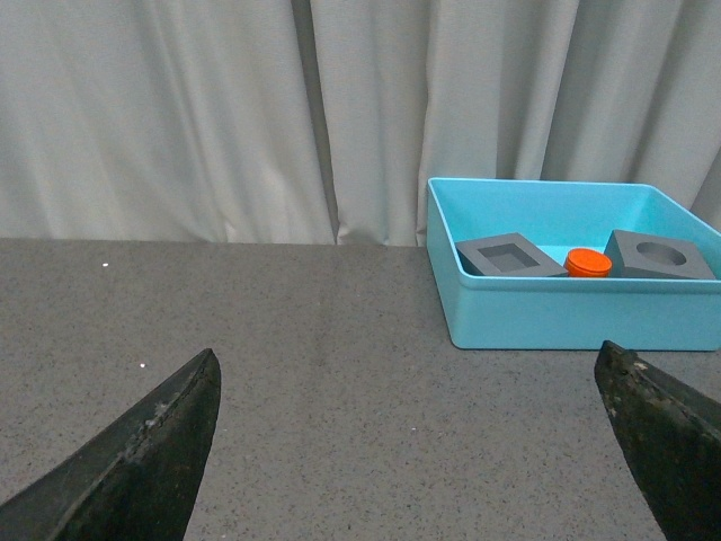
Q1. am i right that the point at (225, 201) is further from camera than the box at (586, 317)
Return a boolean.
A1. True

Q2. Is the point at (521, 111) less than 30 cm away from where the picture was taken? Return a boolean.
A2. False

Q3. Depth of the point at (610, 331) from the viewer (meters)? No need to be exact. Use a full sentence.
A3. From the lens, the point at (610, 331) is about 0.47 m away.

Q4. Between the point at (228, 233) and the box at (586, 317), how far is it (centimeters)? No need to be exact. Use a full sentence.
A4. The actual distance between the box at (586, 317) and the point at (228, 233) is close to 48 cm.

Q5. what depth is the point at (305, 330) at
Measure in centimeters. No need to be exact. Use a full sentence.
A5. Looking through the camera, the point at (305, 330) is about 50 cm away.

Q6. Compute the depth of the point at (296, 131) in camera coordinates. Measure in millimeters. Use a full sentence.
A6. Measured from the camera, the point at (296, 131) is 564 mm away.

